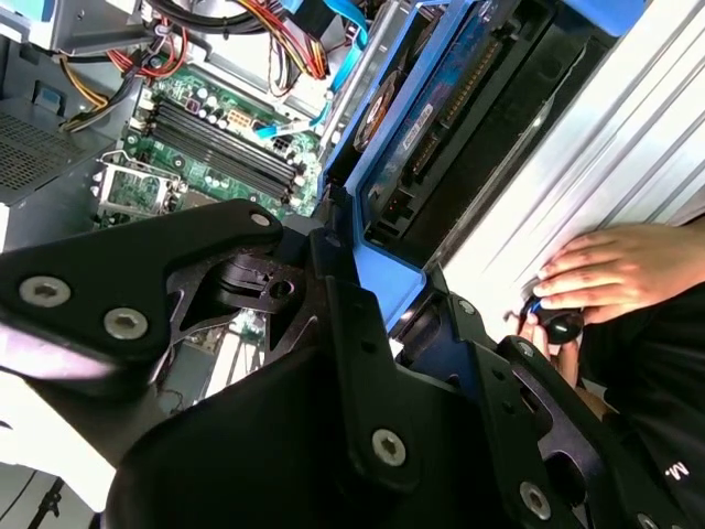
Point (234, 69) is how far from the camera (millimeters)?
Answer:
Approximately 371 millimeters.
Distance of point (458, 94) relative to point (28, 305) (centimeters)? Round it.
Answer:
Around 11 centimeters.
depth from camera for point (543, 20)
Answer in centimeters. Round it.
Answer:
It's 11 centimeters away.
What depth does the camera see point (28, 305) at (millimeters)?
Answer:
Estimated at 61 millimeters.
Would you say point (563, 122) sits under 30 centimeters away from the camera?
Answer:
Nope
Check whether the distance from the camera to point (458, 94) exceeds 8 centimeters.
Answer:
Yep
